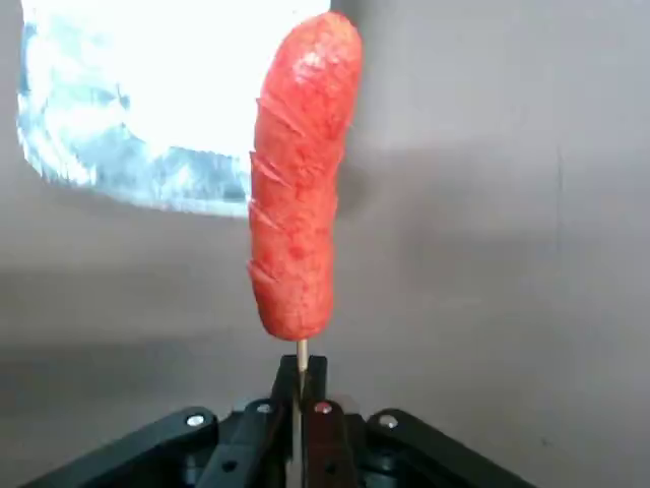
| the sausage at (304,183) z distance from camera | 10.4 centimeters |
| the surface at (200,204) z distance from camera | 21.8 centimeters |
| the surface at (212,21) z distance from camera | 19.7 centimeters |
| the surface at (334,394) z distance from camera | 26.9 centimeters |
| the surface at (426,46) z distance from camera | 21.1 centimeters |
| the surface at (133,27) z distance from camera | 19.7 centimeters |
